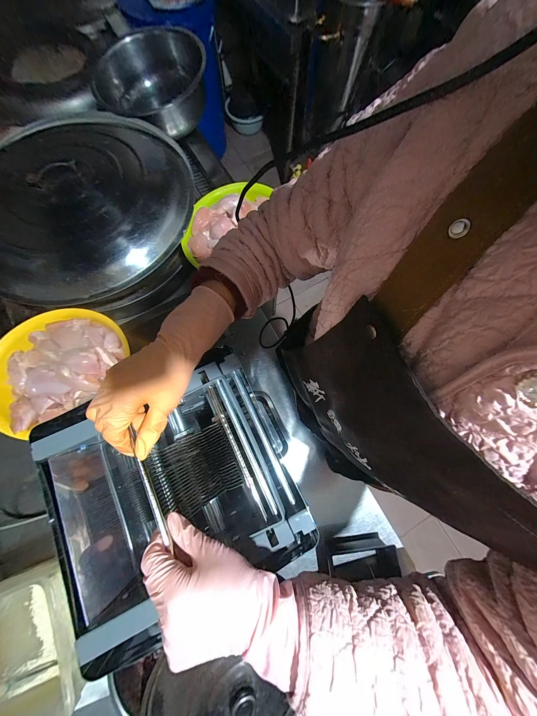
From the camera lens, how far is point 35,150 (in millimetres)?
619

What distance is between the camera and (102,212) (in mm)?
568

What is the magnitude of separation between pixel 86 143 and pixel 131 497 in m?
0.913

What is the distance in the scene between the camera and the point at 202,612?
183 mm

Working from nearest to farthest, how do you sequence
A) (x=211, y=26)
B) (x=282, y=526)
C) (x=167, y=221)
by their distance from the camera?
(x=282, y=526) → (x=167, y=221) → (x=211, y=26)

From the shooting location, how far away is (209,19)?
1.342 metres

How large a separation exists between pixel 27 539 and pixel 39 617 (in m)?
0.201

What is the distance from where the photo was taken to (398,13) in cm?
79.9

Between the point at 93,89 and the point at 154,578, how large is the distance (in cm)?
152.4

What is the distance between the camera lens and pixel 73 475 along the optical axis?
0.391 meters

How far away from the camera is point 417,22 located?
0.847 metres

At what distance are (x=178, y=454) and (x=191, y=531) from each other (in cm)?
12.0

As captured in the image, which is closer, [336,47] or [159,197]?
[159,197]

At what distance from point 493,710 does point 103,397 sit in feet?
1.294

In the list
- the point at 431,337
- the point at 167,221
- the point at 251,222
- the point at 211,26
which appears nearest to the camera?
the point at 431,337

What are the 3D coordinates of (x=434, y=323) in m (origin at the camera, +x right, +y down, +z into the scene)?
(0.111, -0.023, 0.152)

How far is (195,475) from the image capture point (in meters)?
0.331

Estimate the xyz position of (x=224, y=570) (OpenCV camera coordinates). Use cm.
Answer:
(-3.9, 18.8, 20.3)

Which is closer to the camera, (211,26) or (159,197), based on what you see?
(159,197)

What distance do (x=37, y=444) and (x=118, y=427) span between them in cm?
16.2

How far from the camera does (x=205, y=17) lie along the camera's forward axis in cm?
131.6

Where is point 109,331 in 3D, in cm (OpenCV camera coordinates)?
(-38.4, -6.4, 55.1)

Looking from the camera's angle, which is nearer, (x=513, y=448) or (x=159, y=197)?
(x=513, y=448)
